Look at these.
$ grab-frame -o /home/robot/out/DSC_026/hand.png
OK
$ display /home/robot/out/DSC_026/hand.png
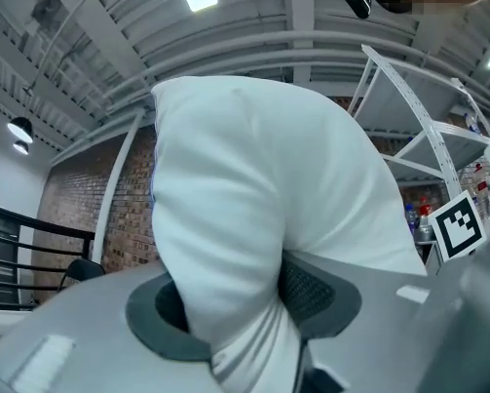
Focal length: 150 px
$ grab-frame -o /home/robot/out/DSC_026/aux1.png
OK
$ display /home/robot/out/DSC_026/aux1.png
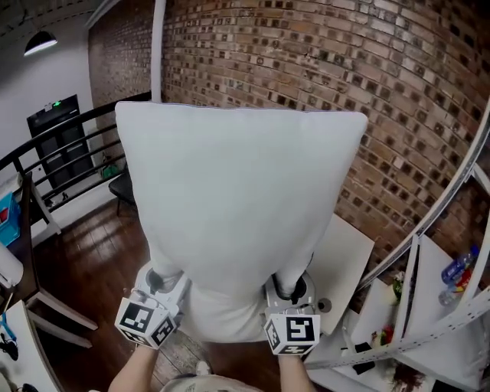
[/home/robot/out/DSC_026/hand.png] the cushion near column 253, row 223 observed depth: 8 centimetres.
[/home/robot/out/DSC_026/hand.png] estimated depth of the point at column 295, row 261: 9 centimetres.
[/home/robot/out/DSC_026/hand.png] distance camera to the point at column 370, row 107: 68 centimetres.
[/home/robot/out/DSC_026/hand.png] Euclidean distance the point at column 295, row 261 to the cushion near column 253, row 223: 4 centimetres.
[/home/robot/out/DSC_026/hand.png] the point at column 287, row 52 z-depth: 91 centimetres.
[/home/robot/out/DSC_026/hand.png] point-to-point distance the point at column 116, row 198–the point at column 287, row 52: 228 centimetres.
